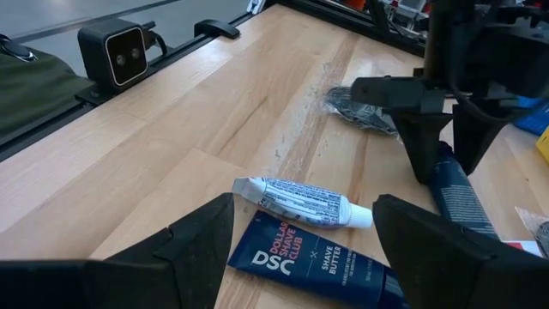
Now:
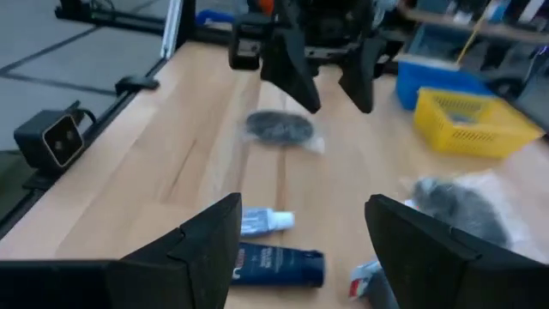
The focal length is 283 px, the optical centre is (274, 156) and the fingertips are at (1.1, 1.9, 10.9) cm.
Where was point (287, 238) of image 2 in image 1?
[360, 242]
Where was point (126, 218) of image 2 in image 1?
[168, 159]
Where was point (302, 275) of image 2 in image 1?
[380, 298]
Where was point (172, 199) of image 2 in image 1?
[226, 153]
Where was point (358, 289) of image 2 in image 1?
out of view
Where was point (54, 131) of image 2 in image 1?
[119, 42]
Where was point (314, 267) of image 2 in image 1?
[396, 293]
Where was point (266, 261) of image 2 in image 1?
[330, 264]
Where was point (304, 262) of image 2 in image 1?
[385, 281]
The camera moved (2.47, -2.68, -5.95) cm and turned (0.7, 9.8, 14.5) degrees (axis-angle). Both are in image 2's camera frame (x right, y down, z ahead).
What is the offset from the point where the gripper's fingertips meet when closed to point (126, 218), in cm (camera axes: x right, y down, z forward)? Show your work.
In image 1: (168, 159)
Lens distortion: small
Without the rotation = (168, 159) rotated by (-0.7, -9.8, -14.5) degrees = (114, 198)
Shift in y = 198 - 218 = -20 px
Pixels from centre = 198 - 156 = 42 px
Depth = (focal length · move down - pixels from centre · move ahead) / shift = (283 · (-2.68) - 42 · (-5.95)) / (-20) = (-758.44 - (-249.9)) / (-20) = -508.54 / (-20) = 25.4 cm
Right of the camera = (x - centre x) · depth / focal length = (126 - 274) · 25.4 / 283 = -13.3 cm
Down from the camera = (y - centre y) · depth / focal length = (218 - 156) · 25.4 / 283 = 5.6 cm
Offset = (right, down, depth) - fingertips = (-13.3, 5.6, 25.4) - (1.1, 1.9, 10.9) = (-14.4, 3.7, 14.5) cm
Between the fingers? no
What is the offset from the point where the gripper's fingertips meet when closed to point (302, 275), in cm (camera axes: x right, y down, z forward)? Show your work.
In image 1: (380, 298)
Lens distortion: small
Without the rotation = (380, 298) rotated by (-0.7, -9.8, -14.5) degrees = (359, 270)
Shift in x = 359 - 302 = 57 px
Pixels from centre = 359 - 274 = 85 px
Depth = (focal length · move right - pixels from centre · move ahead) / shift = (283 · 2.47 - 85 · (-5.95)) / 57 = (699.01 - (-505.75)) / 57 = 1204.76 / 57 = 21.1 cm
Right of the camera = (x - centre x) · depth / focal length = (302 - 274) · 21.1 / 283 = 2.1 cm
Down from the camera = (y - centre y) · depth / focal length = (275 - 156) · 21.1 / 283 = 8.9 cm
Offset = (right, down, depth) - fingertips = (2.1, 8.9, 21.1) - (1.1, 1.9, 10.9) = (1.0, 7.0, 10.2) cm
Between the fingers? no
